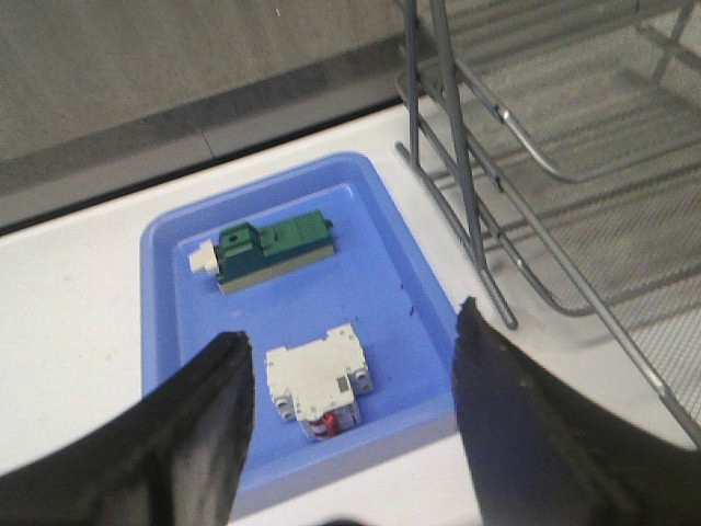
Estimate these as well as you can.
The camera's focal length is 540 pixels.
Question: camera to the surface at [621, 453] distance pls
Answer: That's 2.7 inches.

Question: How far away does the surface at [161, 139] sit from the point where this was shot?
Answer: The camera is 25.6 inches from the surface at [161, 139].

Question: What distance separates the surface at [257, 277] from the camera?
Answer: 20.8 inches.

